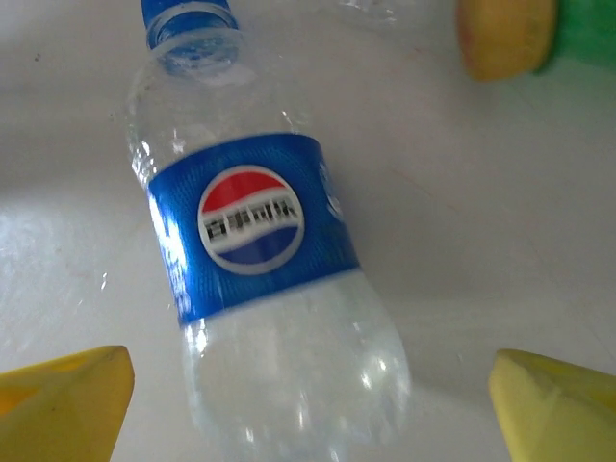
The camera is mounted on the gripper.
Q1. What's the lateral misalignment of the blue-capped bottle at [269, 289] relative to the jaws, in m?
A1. Left: 0.010 meters.

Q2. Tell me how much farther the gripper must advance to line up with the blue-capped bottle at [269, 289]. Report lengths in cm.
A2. 0.6 centimeters.

